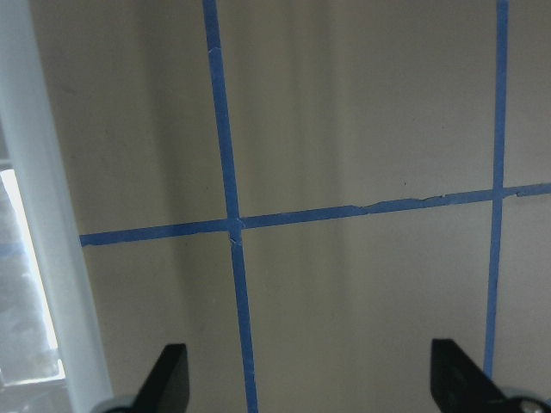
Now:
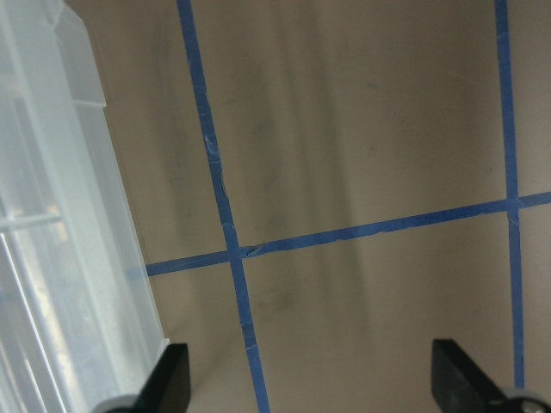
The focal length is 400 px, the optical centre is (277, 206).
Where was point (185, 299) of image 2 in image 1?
out of view
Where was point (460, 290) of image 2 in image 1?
[182, 308]
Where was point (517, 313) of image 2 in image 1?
[246, 333]
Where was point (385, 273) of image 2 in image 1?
[99, 287]
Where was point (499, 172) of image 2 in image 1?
[218, 191]
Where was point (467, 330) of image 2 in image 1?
[193, 348]
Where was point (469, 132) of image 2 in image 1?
[183, 148]
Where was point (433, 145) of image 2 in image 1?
[143, 159]
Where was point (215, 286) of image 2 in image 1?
out of view
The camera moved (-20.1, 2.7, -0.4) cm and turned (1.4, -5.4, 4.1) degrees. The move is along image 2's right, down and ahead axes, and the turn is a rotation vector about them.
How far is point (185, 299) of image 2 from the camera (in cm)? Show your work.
Same point in image 1: out of view, so can't triangulate
Depth by eye: about 33.4 cm
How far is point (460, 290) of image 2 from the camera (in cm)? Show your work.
Same point in image 1: (182, 308)
Lens distortion: small
With the camera's turn undone = (182, 308) rotated by (-1.4, 5.4, -4.1) degrees = (228, 322)
Parallax in x = 228 - 460 = -232 px
Pixels from centre = 228 - 277 = -49 px
Depth = (focal length * move right - pixels from centre * move ahead) / parallax = (400 * (-20.1) - (-49) * (-0.4)) / (-232) = (-8040 - 19.6) / (-232) = -8059.6 / (-232) = 34.7 cm
